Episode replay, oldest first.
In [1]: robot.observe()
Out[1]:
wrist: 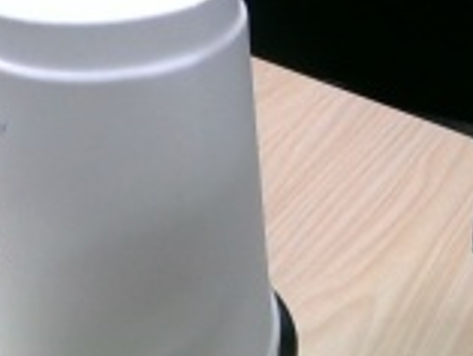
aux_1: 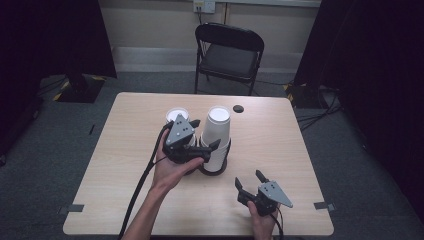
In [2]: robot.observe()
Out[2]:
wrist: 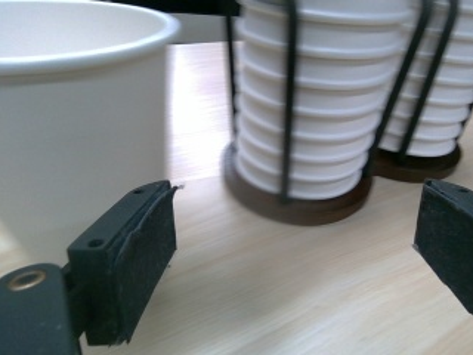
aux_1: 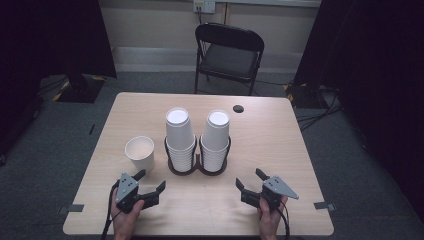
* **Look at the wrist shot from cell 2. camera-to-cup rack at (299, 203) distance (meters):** 0.191
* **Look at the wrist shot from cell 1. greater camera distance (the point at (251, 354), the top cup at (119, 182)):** point at (251, 354)
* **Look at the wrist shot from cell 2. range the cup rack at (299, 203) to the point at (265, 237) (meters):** 0.029
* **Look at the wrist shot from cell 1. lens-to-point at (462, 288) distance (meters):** 0.410
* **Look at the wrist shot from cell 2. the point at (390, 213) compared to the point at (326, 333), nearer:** point at (326, 333)
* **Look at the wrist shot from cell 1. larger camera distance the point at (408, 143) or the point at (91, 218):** point at (408, 143)
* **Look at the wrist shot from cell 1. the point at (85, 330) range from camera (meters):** 0.153
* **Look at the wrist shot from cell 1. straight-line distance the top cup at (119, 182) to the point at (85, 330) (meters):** 0.041
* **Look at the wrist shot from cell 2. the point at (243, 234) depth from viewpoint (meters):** 0.186
